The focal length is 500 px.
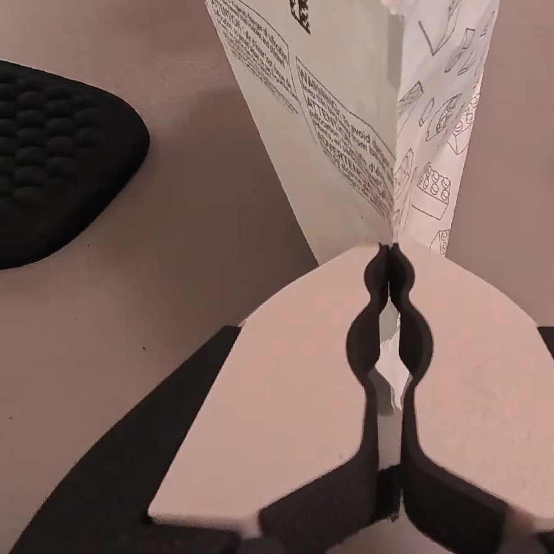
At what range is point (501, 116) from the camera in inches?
10.96

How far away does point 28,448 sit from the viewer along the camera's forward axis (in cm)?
23.7

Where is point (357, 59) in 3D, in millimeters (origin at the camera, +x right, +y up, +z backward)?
(17, 44, -102)

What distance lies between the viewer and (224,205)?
0.288 metres

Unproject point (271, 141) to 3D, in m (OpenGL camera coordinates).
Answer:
(0.000, 0.045, -0.171)

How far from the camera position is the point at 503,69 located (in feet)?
0.982

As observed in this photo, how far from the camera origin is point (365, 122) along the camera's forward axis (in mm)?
111

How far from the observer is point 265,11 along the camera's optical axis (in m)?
0.124

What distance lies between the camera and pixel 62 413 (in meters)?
0.242

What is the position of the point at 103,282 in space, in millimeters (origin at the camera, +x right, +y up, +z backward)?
(-81, -2, -277)

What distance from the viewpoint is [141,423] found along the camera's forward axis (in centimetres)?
8.3

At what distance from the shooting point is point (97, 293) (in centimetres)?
27.4
